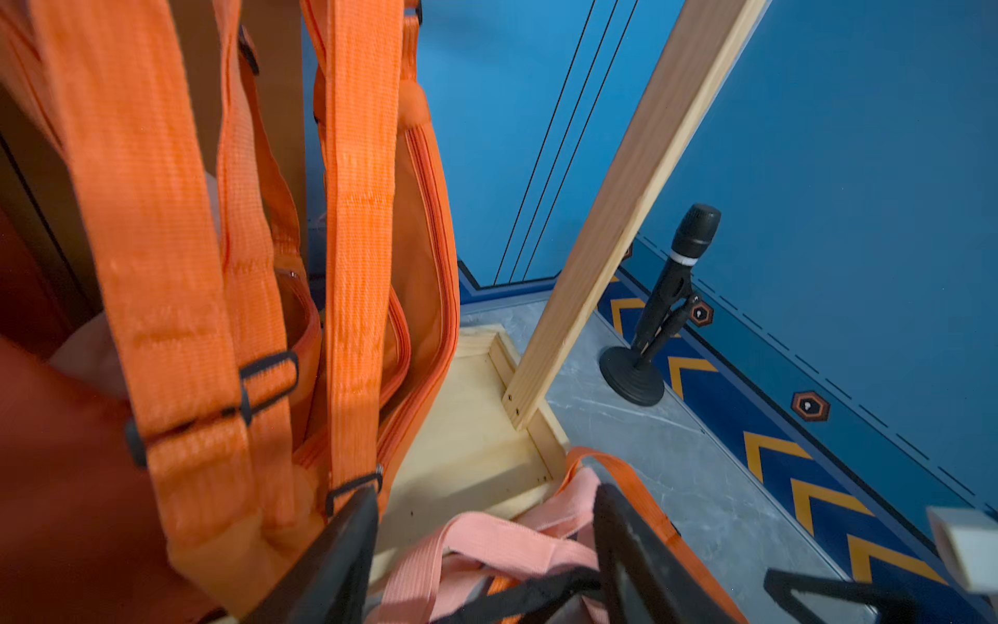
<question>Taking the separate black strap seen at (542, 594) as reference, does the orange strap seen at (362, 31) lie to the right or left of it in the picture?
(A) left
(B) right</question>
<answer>(A)</answer>
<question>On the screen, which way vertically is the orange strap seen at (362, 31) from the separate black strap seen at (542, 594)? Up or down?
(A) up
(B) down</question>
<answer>(A)</answer>
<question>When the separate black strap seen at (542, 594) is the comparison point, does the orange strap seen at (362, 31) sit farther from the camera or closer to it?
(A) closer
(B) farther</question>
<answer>(A)</answer>
